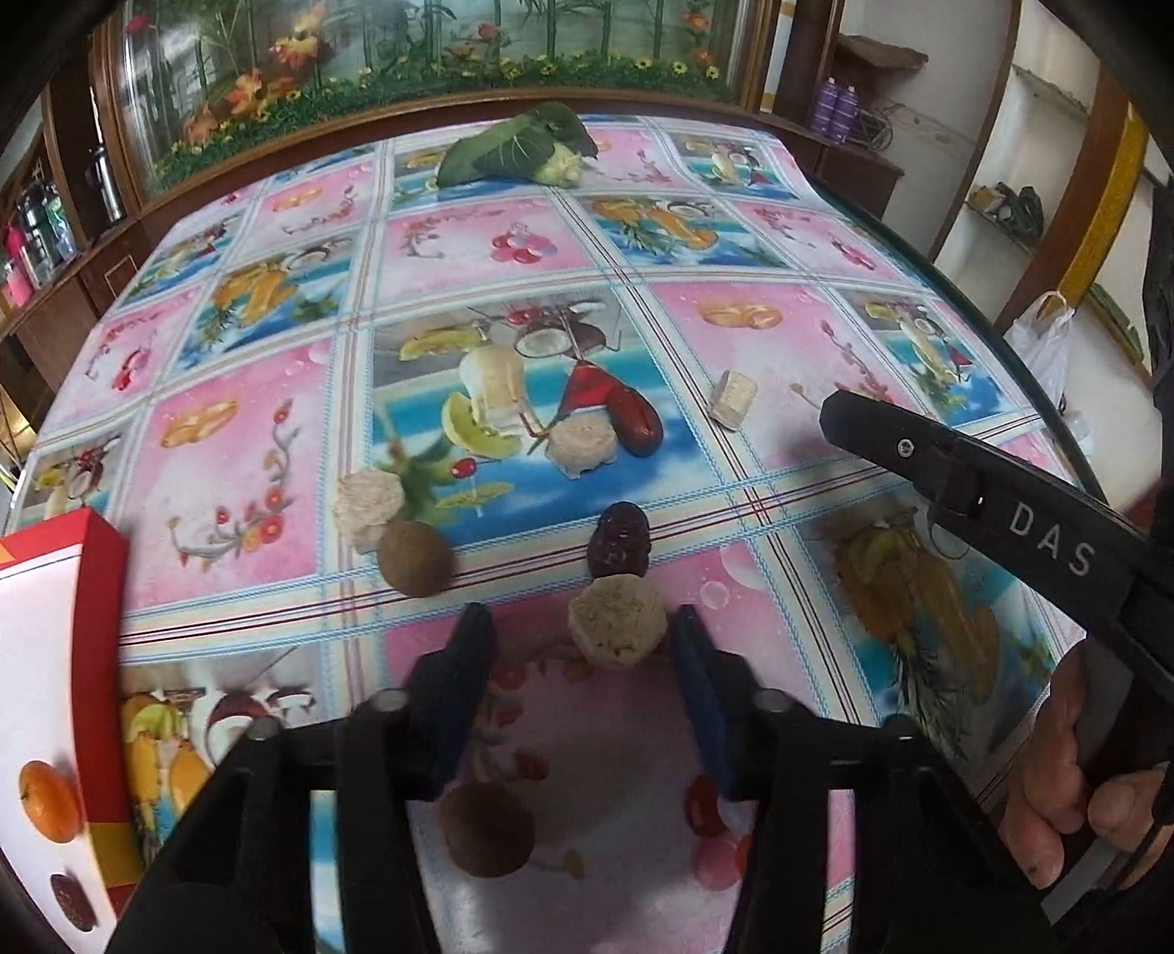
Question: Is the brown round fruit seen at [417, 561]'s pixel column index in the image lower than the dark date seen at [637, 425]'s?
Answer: yes

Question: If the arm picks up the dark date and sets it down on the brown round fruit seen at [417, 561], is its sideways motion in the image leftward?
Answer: yes

